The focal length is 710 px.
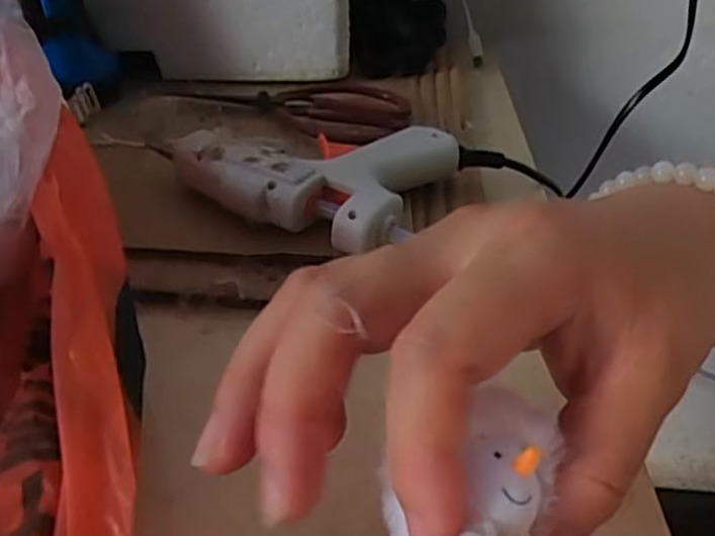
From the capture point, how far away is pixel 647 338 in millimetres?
162

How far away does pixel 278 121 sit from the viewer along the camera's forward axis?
1.333 feet

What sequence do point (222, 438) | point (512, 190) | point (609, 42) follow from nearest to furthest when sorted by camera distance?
point (222, 438), point (512, 190), point (609, 42)

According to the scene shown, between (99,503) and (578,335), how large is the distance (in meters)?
0.119

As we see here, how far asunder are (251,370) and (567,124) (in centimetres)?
51.3

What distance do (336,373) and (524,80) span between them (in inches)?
18.73

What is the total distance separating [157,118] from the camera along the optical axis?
16.26 inches

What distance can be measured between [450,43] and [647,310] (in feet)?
1.407

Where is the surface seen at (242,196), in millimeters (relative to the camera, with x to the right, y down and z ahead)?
(-51, -32, 318)

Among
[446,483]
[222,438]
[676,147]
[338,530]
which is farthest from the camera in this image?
[676,147]

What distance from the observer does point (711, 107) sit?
2.035 ft

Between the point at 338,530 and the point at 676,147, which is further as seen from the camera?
the point at 676,147

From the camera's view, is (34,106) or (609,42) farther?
(609,42)

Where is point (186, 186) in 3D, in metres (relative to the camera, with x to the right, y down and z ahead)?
(-0.080, -0.038, 0.337)

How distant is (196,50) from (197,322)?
0.238 meters

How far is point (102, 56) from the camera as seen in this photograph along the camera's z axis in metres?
0.430

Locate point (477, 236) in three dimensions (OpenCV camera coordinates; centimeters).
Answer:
(2.8, -0.7, 16.5)

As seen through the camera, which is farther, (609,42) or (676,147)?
(676,147)

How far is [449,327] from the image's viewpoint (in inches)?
5.61

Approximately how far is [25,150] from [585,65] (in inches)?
18.58

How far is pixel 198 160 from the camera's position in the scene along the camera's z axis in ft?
1.068

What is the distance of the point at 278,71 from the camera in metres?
0.472

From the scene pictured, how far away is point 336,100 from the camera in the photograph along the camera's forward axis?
44.2 cm
